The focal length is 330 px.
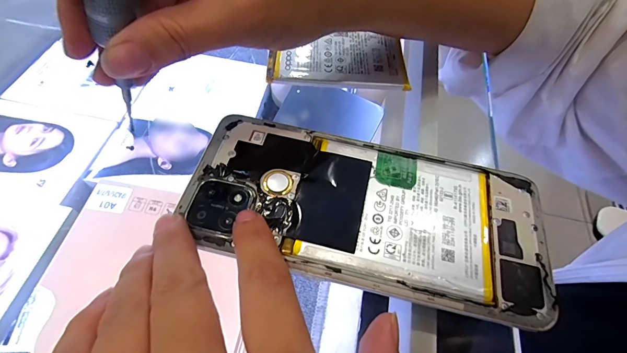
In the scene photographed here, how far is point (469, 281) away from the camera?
137mm

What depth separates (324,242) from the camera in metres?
0.142

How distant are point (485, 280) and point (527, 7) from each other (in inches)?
6.47

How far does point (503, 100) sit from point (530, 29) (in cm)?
9.3

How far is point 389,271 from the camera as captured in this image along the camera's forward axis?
0.137 meters

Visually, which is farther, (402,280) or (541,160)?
(541,160)

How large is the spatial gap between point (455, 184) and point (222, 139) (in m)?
0.117

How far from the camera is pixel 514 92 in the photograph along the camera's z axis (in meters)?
0.276

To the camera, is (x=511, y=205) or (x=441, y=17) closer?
(x=511, y=205)

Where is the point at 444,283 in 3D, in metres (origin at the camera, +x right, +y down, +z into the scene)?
(0.053, 0.044, 0.136)

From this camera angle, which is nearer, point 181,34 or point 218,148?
point 181,34

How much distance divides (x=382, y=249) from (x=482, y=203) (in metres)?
0.055

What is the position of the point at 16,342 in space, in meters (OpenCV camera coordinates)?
(-0.260, 0.145, 0.291)

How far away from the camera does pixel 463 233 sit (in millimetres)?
148

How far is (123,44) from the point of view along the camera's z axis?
0.119 m

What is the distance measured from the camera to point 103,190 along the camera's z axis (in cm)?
37.3

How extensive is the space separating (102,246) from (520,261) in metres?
0.367

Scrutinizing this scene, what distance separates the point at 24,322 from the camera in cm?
30.1

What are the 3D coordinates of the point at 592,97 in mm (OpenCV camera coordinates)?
(190, -54, 227)

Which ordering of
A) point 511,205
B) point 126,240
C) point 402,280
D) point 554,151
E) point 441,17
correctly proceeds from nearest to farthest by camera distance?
point 402,280 < point 511,205 < point 441,17 < point 554,151 < point 126,240

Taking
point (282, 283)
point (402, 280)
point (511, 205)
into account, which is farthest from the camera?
point (511, 205)

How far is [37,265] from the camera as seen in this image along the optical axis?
0.361 metres

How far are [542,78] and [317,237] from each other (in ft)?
0.729
